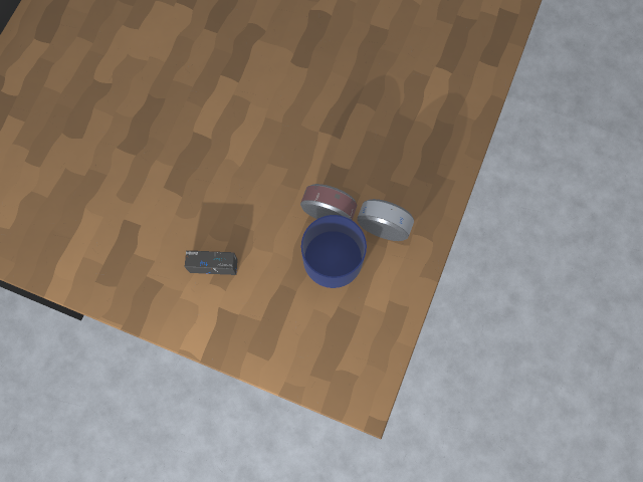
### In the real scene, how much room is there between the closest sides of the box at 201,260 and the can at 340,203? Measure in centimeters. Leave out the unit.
12.7

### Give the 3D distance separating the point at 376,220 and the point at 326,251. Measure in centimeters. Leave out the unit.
11.1

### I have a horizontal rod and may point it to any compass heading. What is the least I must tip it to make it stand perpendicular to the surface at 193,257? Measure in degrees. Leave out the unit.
90

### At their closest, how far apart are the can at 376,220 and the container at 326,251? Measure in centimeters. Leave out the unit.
1.4

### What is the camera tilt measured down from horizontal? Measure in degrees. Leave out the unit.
75

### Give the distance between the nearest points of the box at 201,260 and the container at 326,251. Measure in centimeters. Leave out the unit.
10.5

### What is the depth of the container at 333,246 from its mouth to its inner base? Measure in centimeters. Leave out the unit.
7.8

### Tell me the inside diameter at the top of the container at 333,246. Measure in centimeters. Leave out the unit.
9.3

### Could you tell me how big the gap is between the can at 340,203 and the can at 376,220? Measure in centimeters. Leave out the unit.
0.7

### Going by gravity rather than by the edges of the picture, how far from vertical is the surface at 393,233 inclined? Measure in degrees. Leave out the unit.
1

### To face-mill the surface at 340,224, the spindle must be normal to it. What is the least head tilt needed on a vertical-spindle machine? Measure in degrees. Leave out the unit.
89

